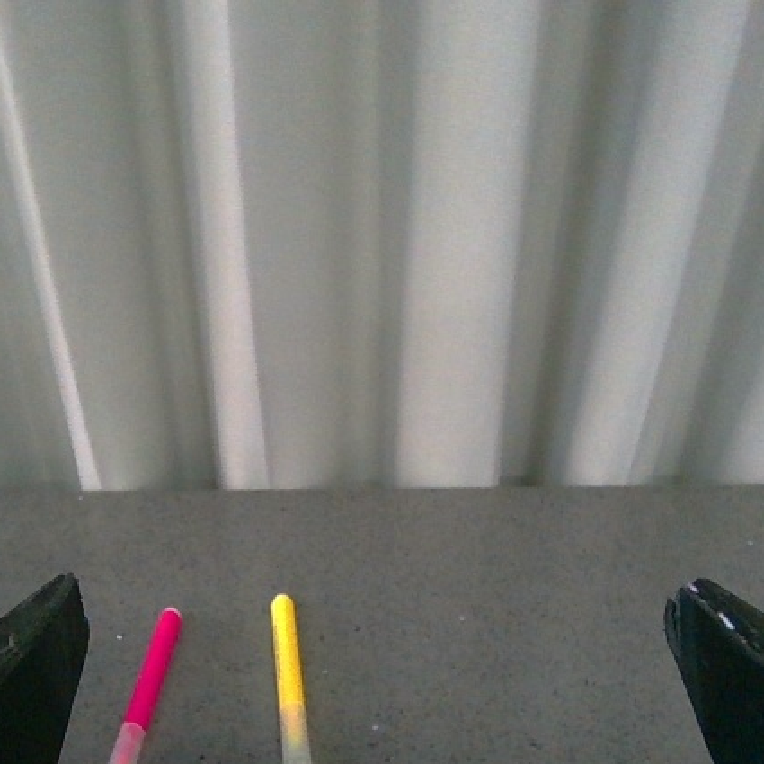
> What's the remaining forward stroke to the yellow marker?
[A] 235 millimeters
[B] 140 millimeters
[C] 395 millimeters
[A]
> by how far is the yellow marker above or below the gripper axis in the wrist cam image
[A] 281 millimeters down
[B] 281 millimeters up
[A]
> How far left or right of the fingertips is the yellow marker?
[A] 20 millimeters to the right
[B] 20 millimeters to the left
[B]
